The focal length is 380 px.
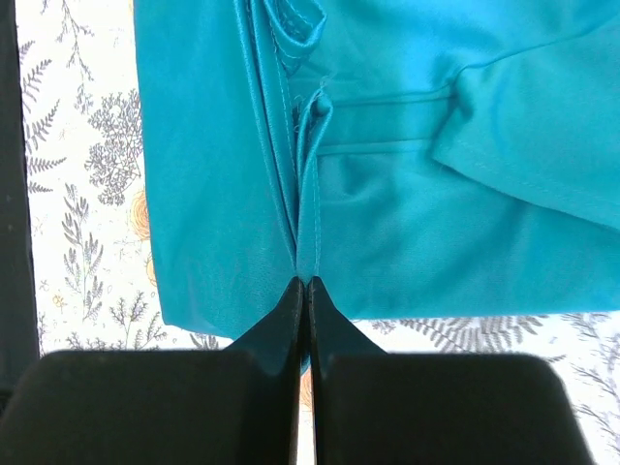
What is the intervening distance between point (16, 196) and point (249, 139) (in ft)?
0.692

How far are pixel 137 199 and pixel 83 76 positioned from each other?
0.322 ft

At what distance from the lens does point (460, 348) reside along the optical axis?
24.0 cm

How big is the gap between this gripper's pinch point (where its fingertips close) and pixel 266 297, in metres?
0.086

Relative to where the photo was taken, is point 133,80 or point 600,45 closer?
point 600,45

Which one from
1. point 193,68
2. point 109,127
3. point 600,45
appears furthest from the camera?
point 109,127

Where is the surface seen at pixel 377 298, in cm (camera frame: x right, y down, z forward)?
(4.1, 3.8, 23.6)

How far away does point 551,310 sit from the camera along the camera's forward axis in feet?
0.726

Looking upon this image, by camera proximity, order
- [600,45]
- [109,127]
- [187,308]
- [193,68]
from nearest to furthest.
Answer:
[600,45]
[193,68]
[187,308]
[109,127]

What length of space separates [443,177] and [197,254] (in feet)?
0.515

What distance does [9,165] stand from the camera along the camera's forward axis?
29.5 cm

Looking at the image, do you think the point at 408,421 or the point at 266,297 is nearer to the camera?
the point at 408,421

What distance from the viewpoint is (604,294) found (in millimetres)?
214

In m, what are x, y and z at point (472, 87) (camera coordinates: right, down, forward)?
(0.087, -0.080, 0.202)

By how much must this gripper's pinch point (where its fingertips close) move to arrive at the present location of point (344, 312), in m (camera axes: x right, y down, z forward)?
(0.023, 0.029, 0.092)

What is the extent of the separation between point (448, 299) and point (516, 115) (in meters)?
0.109

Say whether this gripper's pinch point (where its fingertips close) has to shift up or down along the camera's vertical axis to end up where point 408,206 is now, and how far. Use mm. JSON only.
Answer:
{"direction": "up", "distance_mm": 37}

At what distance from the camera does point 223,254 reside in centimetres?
23.5

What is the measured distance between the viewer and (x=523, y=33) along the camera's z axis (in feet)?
0.647

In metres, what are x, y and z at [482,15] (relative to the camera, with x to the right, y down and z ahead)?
(0.092, -0.117, 0.200)

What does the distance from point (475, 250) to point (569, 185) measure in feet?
0.191

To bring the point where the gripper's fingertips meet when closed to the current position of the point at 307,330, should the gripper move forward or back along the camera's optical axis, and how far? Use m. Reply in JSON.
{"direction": "back", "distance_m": 0.057}

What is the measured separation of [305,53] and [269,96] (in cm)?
2.0

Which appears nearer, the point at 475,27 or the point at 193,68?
the point at 475,27

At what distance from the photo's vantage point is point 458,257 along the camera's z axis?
22.3 centimetres

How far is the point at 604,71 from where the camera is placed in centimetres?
19.1

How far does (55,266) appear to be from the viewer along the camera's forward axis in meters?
0.295
